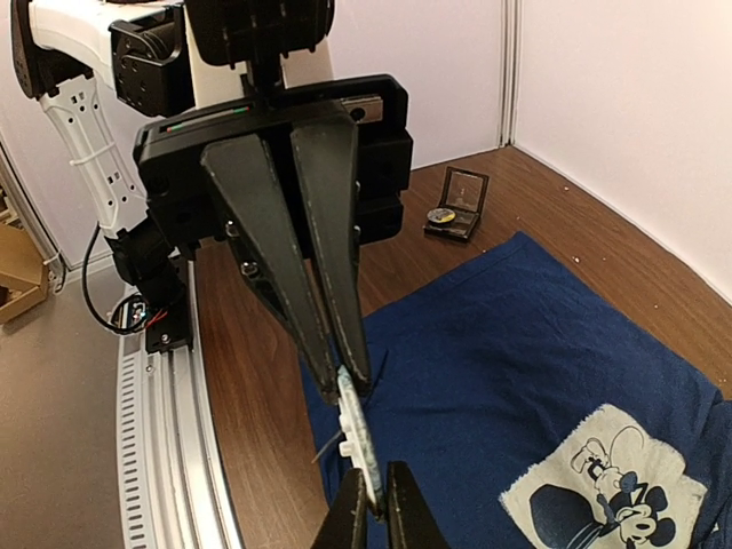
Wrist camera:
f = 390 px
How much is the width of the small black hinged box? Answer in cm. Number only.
7.0
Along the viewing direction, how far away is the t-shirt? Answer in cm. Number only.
34.2
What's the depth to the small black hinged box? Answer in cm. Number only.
59.1
